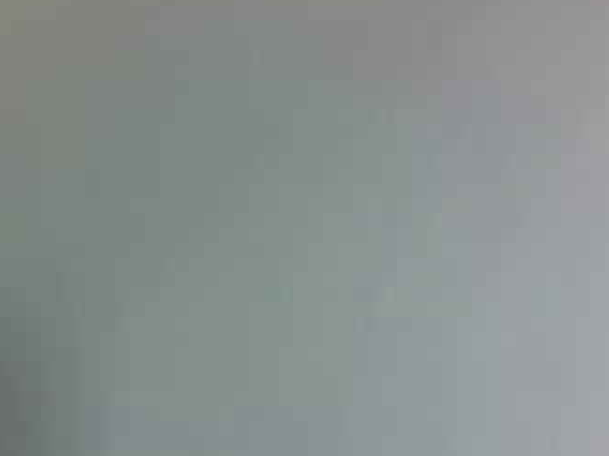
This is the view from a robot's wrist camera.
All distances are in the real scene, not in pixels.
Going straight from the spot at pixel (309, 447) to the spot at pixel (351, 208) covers 7.4 centimetres.
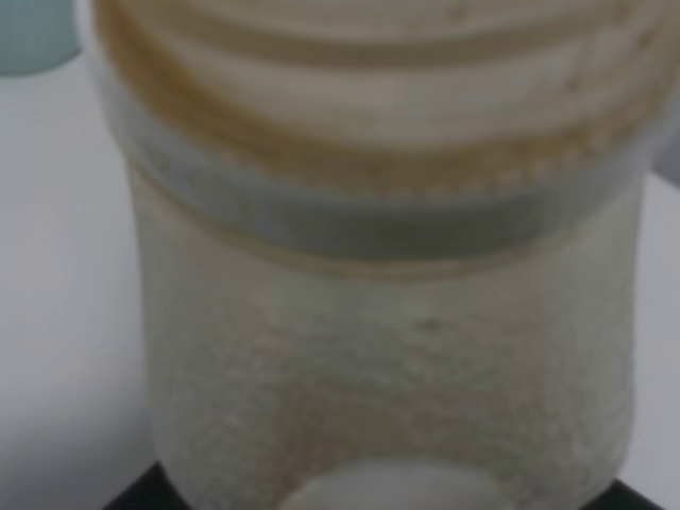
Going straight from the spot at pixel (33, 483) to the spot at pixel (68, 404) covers 1.8 centimetres.
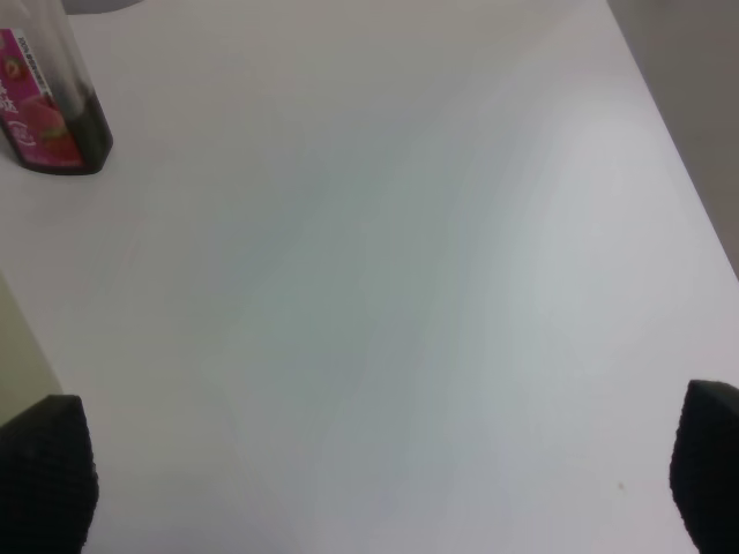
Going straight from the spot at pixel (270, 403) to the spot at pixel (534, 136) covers 26.5 centimetres.
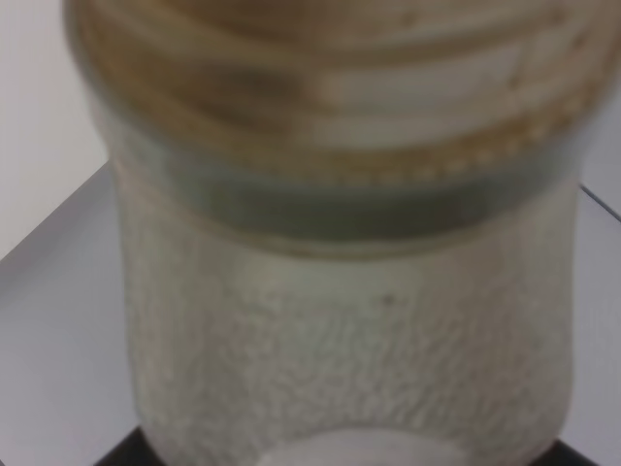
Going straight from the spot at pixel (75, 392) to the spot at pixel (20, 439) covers 4.4 centimetres.
